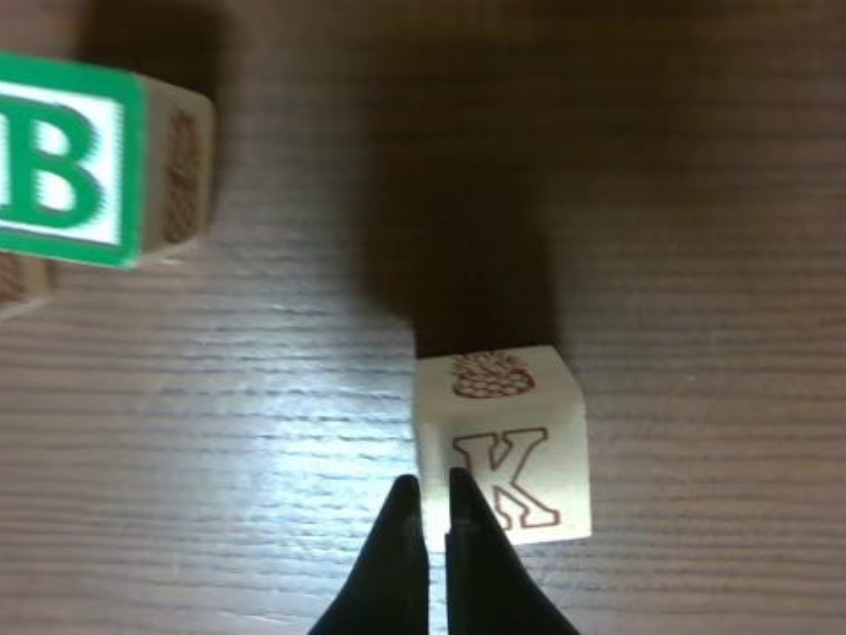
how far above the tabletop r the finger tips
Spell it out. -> Thirty-eight millimetres.
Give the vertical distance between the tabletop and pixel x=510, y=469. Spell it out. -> Twenty-eight millimetres.
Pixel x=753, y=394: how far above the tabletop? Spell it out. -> Zero millimetres.
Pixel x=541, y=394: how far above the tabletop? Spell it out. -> Twenty-three millimetres.
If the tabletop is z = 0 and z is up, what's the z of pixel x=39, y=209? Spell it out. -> Thirty millimetres.
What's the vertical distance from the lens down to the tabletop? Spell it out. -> One hundred twenty-one millimetres.
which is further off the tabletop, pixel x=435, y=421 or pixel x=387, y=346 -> Pixel x=435, y=421.
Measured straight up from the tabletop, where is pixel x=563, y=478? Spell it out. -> Twenty-seven millimetres.
